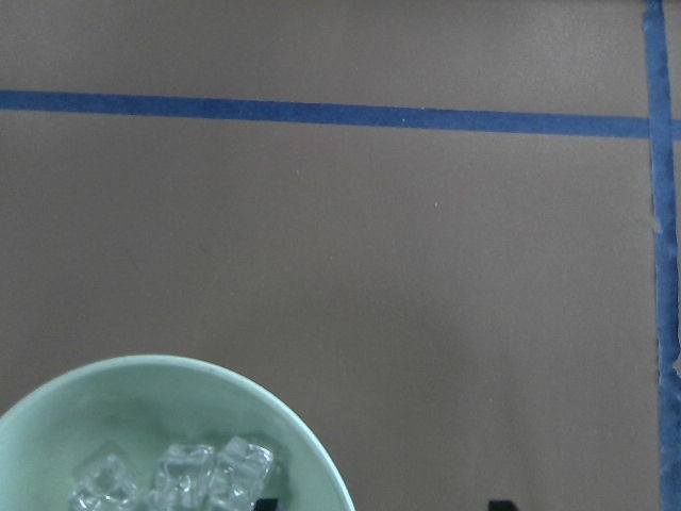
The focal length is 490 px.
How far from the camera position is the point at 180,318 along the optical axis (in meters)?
0.214

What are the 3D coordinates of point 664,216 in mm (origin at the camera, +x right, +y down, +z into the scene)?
(139, -16, 212)

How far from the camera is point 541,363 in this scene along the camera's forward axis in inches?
8.04

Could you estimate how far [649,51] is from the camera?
0.736 feet

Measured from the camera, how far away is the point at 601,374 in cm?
20.2

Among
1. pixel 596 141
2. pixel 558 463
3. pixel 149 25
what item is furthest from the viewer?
pixel 149 25

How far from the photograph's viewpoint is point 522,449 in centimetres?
19.9

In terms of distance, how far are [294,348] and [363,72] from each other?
0.130 metres

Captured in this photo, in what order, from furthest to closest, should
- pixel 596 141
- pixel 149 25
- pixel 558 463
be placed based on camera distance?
pixel 149 25, pixel 596 141, pixel 558 463

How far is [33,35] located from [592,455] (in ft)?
1.045

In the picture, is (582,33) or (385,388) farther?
(582,33)

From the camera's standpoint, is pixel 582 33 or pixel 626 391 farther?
pixel 582 33

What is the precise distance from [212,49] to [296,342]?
14.4 centimetres

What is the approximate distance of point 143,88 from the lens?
234 mm

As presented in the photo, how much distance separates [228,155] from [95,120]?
0.067m

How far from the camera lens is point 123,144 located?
22.9cm

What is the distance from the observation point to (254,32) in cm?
23.5

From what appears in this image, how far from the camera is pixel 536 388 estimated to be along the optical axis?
20.3cm

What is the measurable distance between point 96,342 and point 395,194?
0.146 metres

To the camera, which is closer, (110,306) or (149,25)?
(110,306)

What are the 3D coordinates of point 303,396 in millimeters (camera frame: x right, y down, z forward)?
(-16, 60, 206)

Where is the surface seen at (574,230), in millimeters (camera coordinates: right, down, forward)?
(100, -10, 213)
